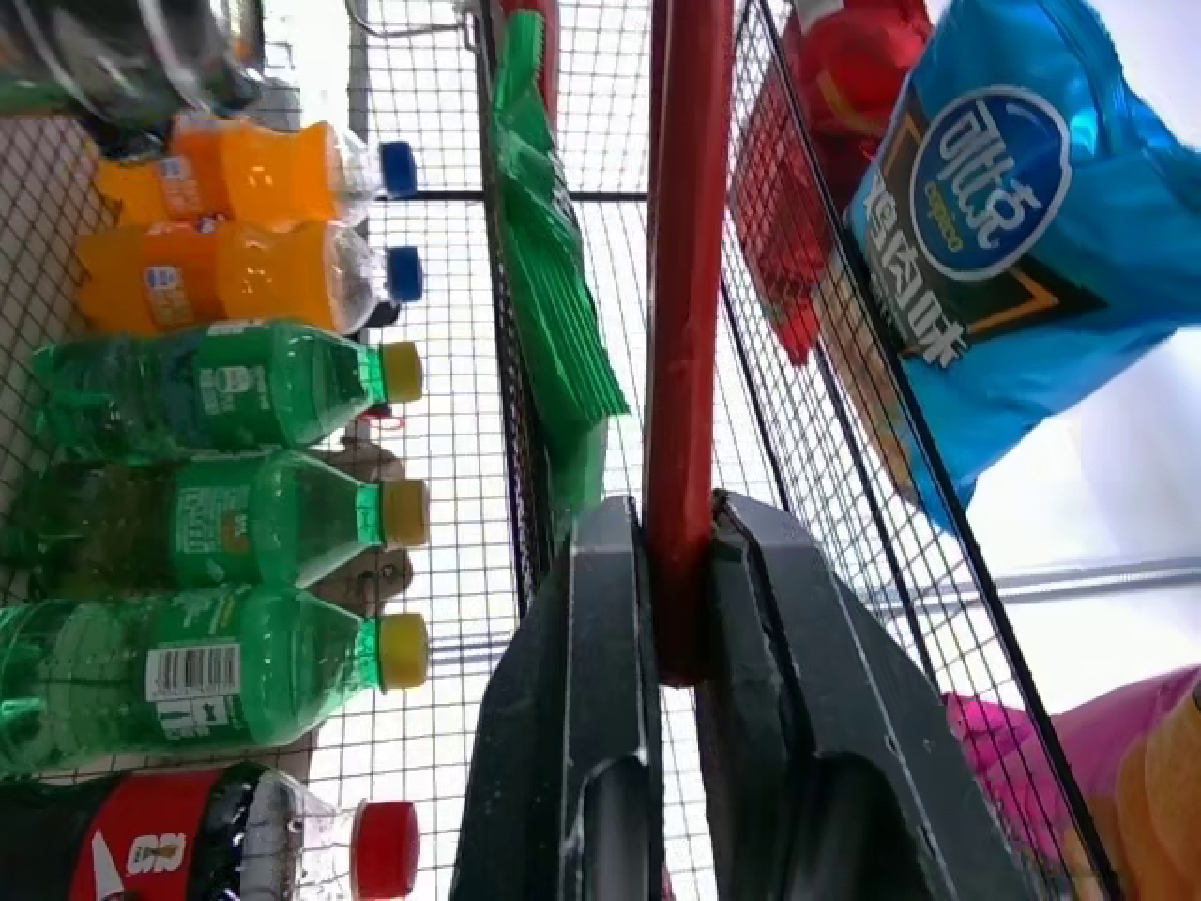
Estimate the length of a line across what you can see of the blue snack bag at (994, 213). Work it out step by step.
Actual size ~ 11.9 cm
Edge pixels: (903, 89), (1115, 376)
Size in the image = sqrt((1115 - 903)**2 + (376 - 89)**2) = 357 px
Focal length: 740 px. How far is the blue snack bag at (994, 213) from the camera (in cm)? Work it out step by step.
Distance = focal length * actual size / size in the image = 740 * 11.9 / 357 = 24.7 cm
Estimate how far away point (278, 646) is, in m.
0.275
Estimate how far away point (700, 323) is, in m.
0.076
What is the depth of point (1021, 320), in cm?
22.1
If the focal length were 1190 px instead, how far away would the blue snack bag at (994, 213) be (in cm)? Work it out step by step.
Distance = focal length * actual size / size in the image = 1190 * 11.9 / 357 = 39.7 cm
